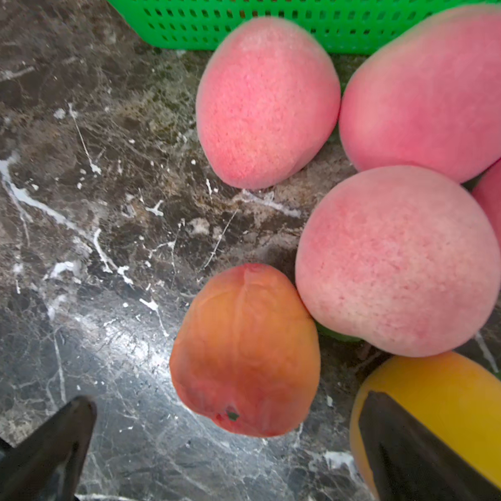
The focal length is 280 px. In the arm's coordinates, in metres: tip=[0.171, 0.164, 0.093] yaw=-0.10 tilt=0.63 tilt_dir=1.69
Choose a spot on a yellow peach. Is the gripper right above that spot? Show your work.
Yellow peach: pixel (481, 403)
Where the gripper would land: (238, 392)
Error right in the picture ~ 0.090 m
Error up in the picture ~ -0.001 m
Picture right, in the arm's axes = (cos(yaw), sin(yaw)) = (cos(-0.10), sin(-0.10)) = (0.995, -0.100)
Picture up, in the arm's axes = (-sin(yaw), cos(yaw)) = (0.100, 0.995)
Move = error right * picture right + error up * picture up = 0.090 * (0.995, -0.100) + (-0.001) * (0.100, 0.995) = (0.089, -0.010) m
New position = tip + move = (0.171, 0.164) + (0.089, -0.010) = (0.260, 0.154) m
Length of the move = sqrt(0.089**2 + (-0.010)**2) = 0.090 m
Lined up (within 0.02 m)? 0.090 >= 0.02, so no
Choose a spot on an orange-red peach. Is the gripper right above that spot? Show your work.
Orange-red peach: pixel (244, 351)
Where the gripper would land: (238, 392)
Error right in the picture ~ 0.003 m
Error up in the picture ~ 0.014 m
Picture right, in the arm's axes = (cos(yaw), sin(yaw)) = (cos(-0.10), sin(-0.10)) = (0.995, -0.100)
Picture up, in the arm's axes = (-sin(yaw), cos(yaw)) = (0.100, 0.995)
Move = error right * picture right + error up * picture up = 0.003 * (0.995, -0.100) + 0.014 * (0.100, 0.995) = (0.004, 0.014) m
New position = tip + move = (0.171, 0.164) + (0.004, 0.014) = (0.175, 0.178) m
Length of the move = sqrt(0.004**2 + 0.014**2) = 0.015 m
Lined up (within 0.02 m)? 0.015 < 0.02, so yes
